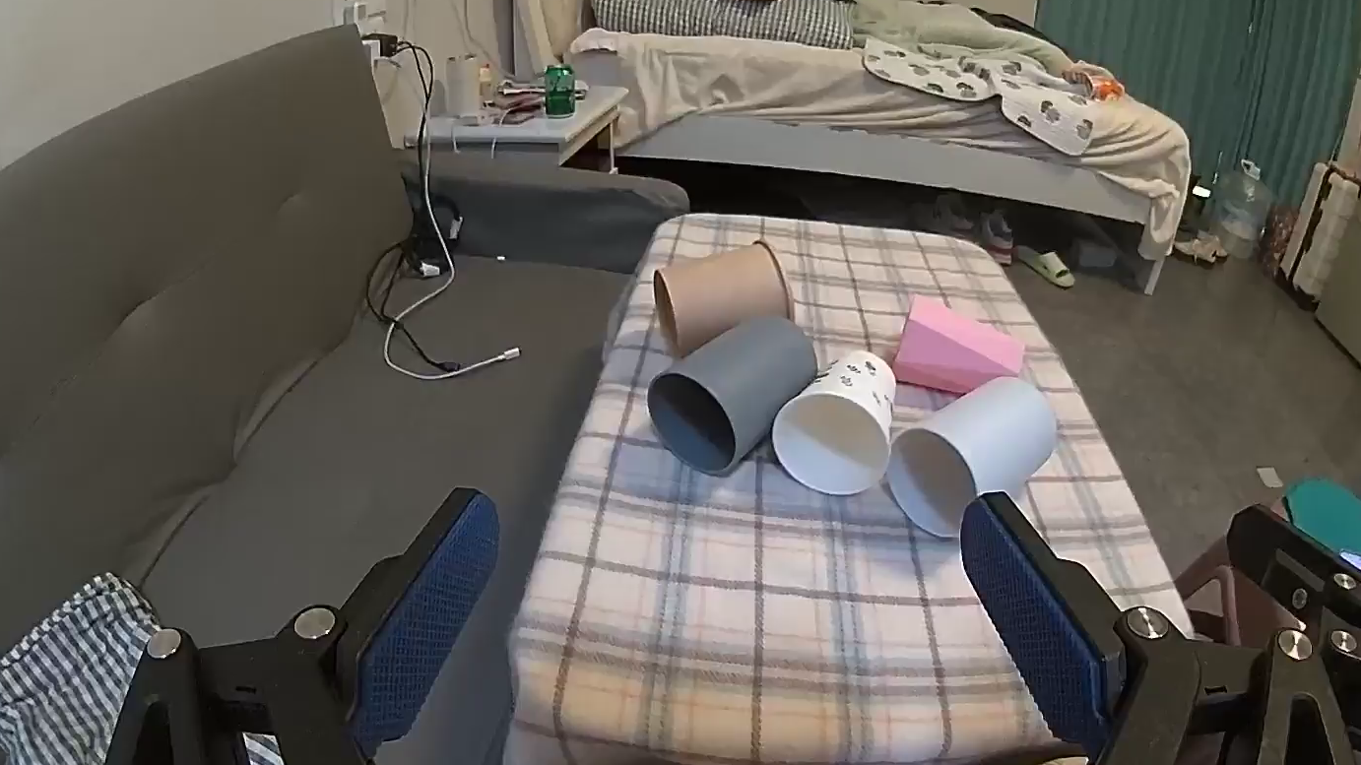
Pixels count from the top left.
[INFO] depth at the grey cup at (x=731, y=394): 14 inches.
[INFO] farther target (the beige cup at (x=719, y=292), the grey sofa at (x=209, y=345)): The grey sofa.
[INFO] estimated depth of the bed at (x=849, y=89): 62 inches.
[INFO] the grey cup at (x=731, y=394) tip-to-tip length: 5 inches.
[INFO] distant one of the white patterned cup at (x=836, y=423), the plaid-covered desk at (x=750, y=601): The white patterned cup.
